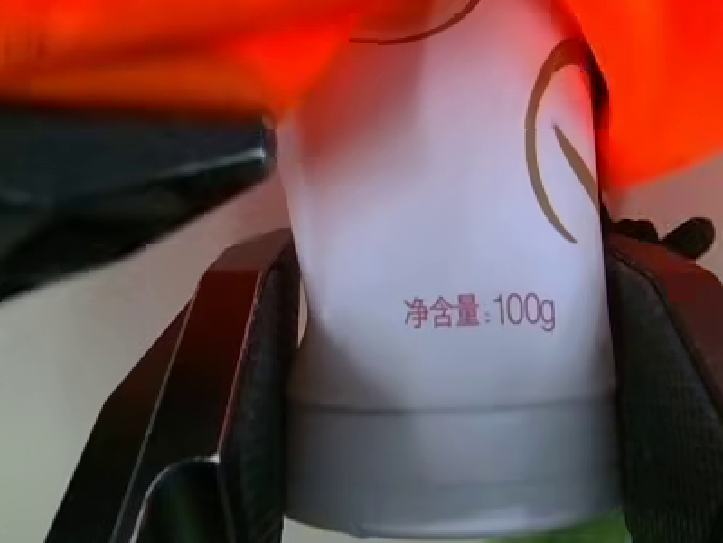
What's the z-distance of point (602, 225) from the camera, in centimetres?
The camera is 9.2 cm from point (602, 225).
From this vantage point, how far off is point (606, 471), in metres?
Approximately 0.078 m.
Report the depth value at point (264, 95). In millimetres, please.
Approximately 64 mm.
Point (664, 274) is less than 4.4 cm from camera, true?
no
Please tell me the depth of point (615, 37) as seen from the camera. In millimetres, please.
82 mm from the camera.
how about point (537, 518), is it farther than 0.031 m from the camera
yes
